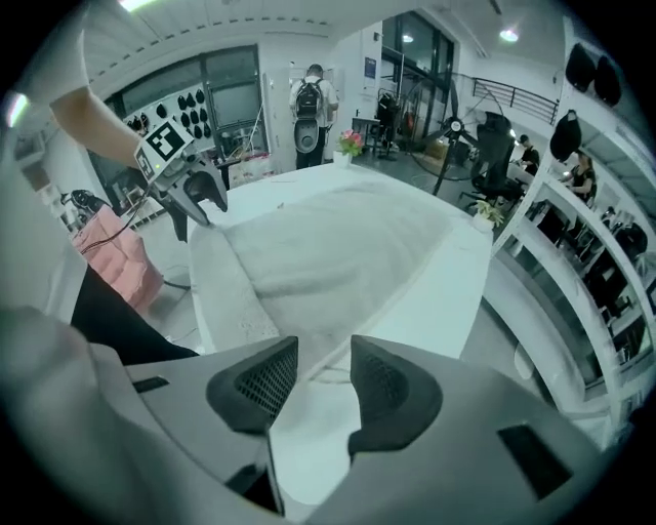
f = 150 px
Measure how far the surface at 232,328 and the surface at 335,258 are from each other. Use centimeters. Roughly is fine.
about 18 cm
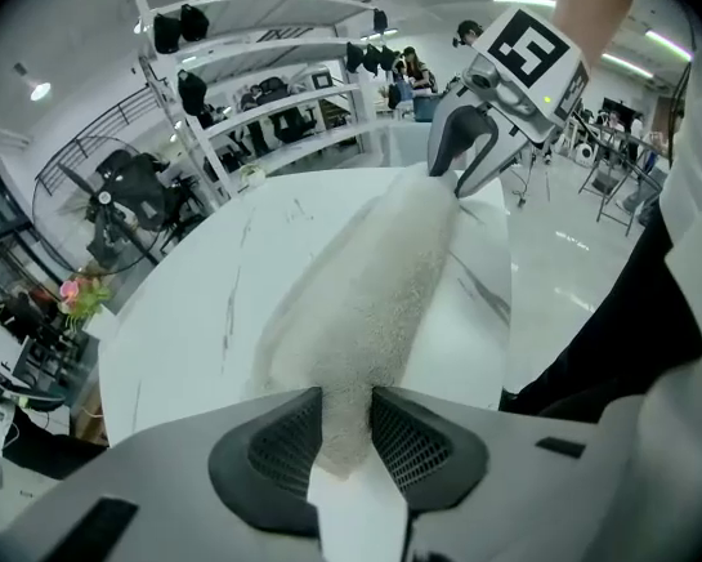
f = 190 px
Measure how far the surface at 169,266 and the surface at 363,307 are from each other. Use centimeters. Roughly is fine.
about 49 cm
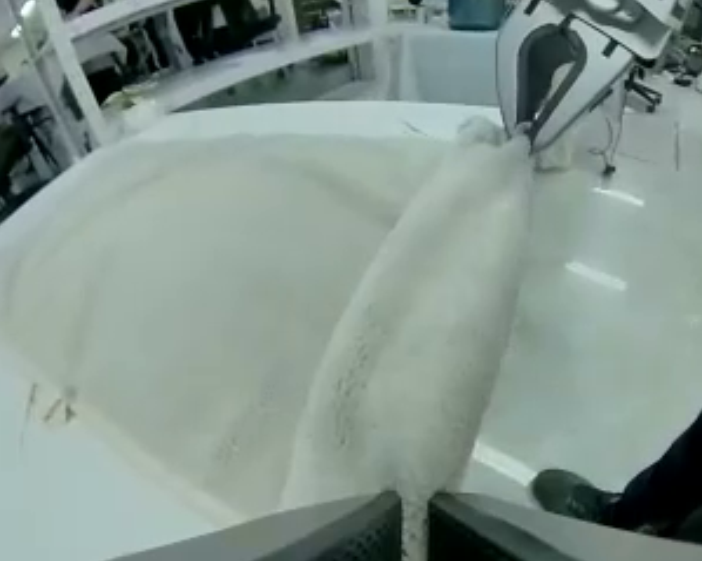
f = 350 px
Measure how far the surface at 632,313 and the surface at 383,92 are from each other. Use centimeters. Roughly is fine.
about 212 cm
